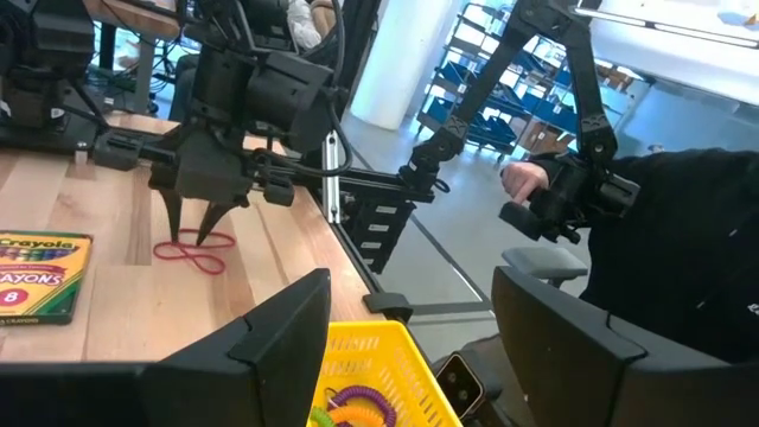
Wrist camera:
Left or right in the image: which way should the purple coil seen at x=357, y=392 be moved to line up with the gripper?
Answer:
right
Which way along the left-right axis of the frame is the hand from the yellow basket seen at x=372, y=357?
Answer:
right
